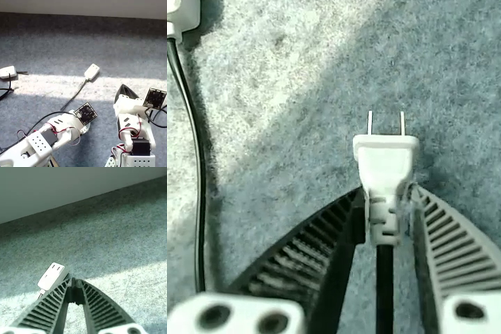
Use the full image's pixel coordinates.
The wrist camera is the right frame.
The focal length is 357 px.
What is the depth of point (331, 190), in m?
0.15
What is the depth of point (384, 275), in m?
0.11
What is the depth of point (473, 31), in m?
0.17
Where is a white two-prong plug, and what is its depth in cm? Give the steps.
Pixel: (384, 161)
Endpoints: (385, 135), (385, 244)
Size in pixels = 244 - 135 = 109 px
Real size: about 3.9 cm
Depth = focal length * real size / size in pixels = 357 * 3.9 / 109 = 12.8 cm
